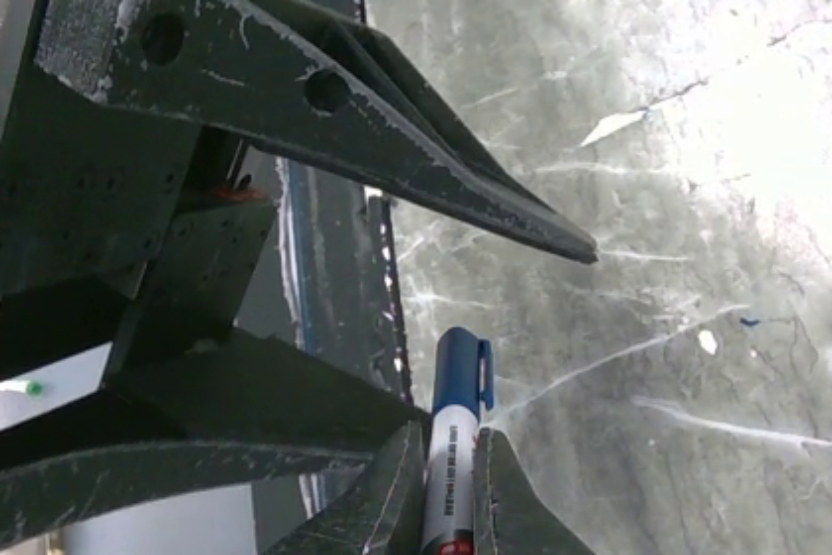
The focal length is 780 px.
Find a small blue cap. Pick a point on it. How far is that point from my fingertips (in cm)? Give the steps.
Where the fingertips would meet: pixel (450, 449), depth ≈ 14.9 cm
Small blue cap: pixel (466, 361), depth ≈ 18.8 cm
Ahead = object depth - fingertip depth = 18.8 - 14.9 = 3.9 cm
Right of the fingertips ≈ 0.2 cm
Down from the fingertips ≈ -1.6 cm
Total distance = sqrt(ahead^2 + right^2 + down^2) = sqrt(3.9^2 + 0.2^2 + (-1.6)^2) = 4.2 cm
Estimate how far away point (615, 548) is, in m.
0.264
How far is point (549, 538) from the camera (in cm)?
9.4
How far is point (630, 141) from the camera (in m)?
0.273
